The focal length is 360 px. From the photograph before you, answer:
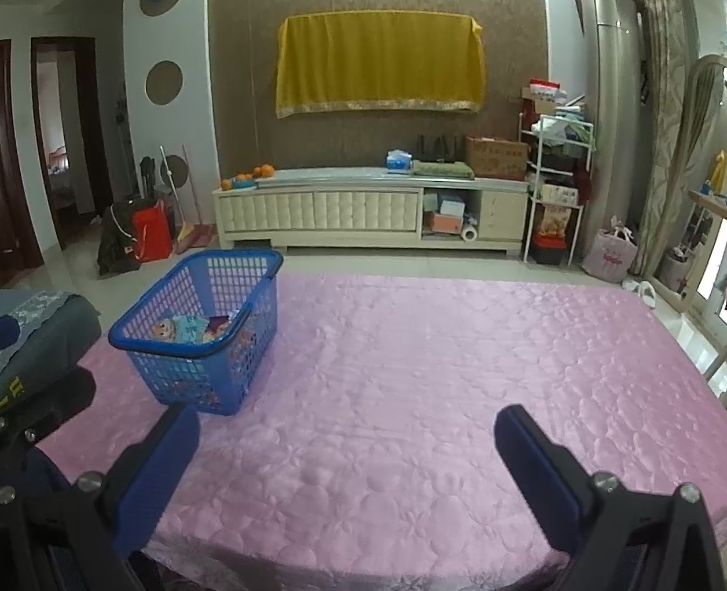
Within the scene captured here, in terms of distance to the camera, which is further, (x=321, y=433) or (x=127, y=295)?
(x=127, y=295)

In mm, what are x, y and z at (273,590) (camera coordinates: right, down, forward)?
(-89, 304, 261)

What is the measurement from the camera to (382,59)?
1.618m

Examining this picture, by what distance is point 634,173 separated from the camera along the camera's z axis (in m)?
1.490

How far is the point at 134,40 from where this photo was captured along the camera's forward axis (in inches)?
59.45

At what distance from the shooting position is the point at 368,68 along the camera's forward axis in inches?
64.88

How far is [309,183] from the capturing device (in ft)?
5.650

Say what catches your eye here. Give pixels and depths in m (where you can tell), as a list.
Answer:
- pink-covered table (432,374): 0.478 m
- blue plastic basket (206,333)

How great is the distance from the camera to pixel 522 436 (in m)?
0.089

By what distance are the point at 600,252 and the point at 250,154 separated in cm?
213.0

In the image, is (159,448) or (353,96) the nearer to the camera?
(159,448)

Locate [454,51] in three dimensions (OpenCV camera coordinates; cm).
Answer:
(51.3, -133.7, 156.3)

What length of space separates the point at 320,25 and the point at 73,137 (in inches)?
117.34

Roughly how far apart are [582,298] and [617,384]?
0.262 m

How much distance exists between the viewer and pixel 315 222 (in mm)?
1835

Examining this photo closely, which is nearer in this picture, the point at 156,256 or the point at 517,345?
the point at 517,345

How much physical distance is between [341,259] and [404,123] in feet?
2.884

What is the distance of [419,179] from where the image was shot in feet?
5.537
